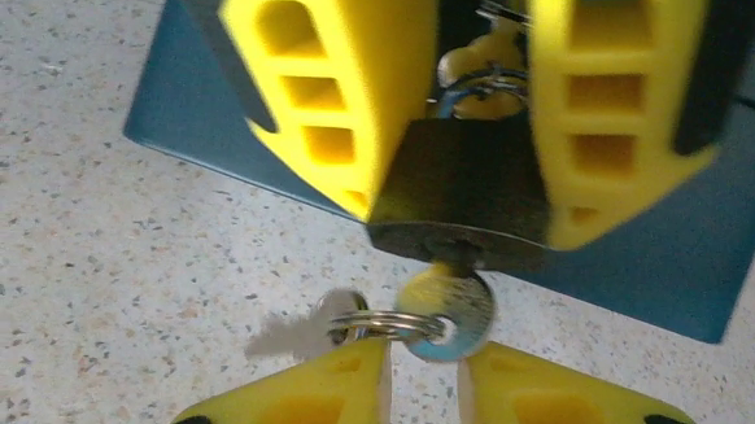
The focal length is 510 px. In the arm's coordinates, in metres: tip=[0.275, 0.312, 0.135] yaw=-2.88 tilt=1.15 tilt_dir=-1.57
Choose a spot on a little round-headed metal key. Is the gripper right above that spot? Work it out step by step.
Little round-headed metal key: at (450, 306)
Going straight down, the gripper lands at: (424, 363)
Offset right in the image ≈ -0.005 m (as if seen from straight overhead; perspective puts the point's pixel right of the landing spot)
Offset up in the image ≈ 0.004 m
Image right, in the arm's axes = (cos(yaw), sin(yaw)) = (cos(-2.88), sin(-2.88)) = (-0.966, -0.259)
Image up, in the arm's axes = (-sin(yaw), cos(yaw)) = (0.259, -0.966)
Move = offset right × image right + offset up × image up = -0.005 × (-0.966, -0.259) + 0.004 × (0.259, -0.966) = (0.006, -0.003) m
Target = tip + move = (0.275, 0.312) + (0.006, -0.003) = (0.281, 0.309) m
Length of the move = √(0.006² + (-0.003)²) = 0.007 m
Lined up (within 0.02 m)? 0.007 < 0.02, so yes
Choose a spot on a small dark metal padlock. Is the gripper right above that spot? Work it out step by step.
Small dark metal padlock: at (448, 170)
Going straight down, the gripper lands at: (424, 363)
Offset right in the image ≈ -0.010 m (as if seen from straight overhead; perspective puts the point's pixel right of the landing spot)
Offset up in the image ≈ 0.024 m
Image right, in the arm's axes = (cos(yaw), sin(yaw)) = (cos(-2.88), sin(-2.88)) = (-0.966, -0.259)
Image up, in the arm's axes = (-sin(yaw), cos(yaw)) = (0.259, -0.966)
Move = offset right × image right + offset up × image up = -0.010 × (-0.966, -0.259) + 0.024 × (0.259, -0.966) = (0.016, -0.021) m
Target = tip + move = (0.275, 0.312) + (0.016, -0.021) = (0.291, 0.291) m
Length of the move = √(0.016² + (-0.021)²) = 0.026 m
Lined up (within 0.02 m)? 0.026 ≥ 0.02, so no
